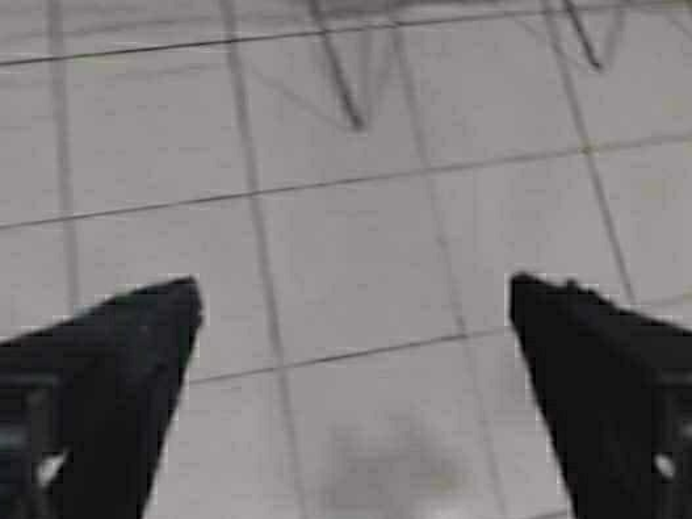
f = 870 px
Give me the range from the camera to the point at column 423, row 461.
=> 1.22 m
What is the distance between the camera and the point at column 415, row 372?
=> 1.26 m
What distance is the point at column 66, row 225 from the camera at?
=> 1.29 m
